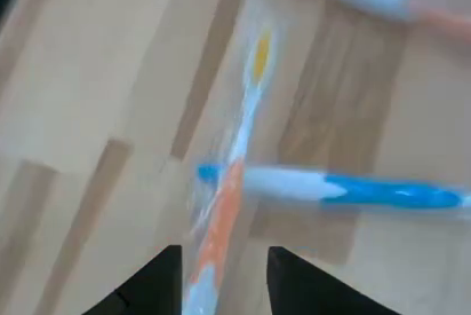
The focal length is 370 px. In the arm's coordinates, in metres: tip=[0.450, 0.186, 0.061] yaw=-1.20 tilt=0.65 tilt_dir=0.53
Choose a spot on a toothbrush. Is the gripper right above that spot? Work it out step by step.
Toothbrush: pixel (201, 298)
Going straight down, the gripper lands at: (229, 277)
Error right in the picture ≈ -0.013 m
Error up in the picture ≈ -0.009 m
Picture right, in the arm's axes = (cos(yaw), sin(yaw)) = (cos(-1.20), sin(-1.20)) = (0.362, -0.932)
Picture up, in the arm's axes = (-sin(yaw), cos(yaw)) = (0.932, 0.362)
Move = error right × picture right + error up × picture up = -0.013 × (0.362, -0.932) + (-0.009) × (0.932, 0.362) = (-0.013, 0.009) m
Target = tip + move = (0.450, 0.186) + (-0.013, 0.009) = (0.437, 0.195) m
Length of the move = √((-0.013)² + 0.009²) = 0.016 m
Lined up (within 0.02 m)? 0.016 < 0.02, so yes
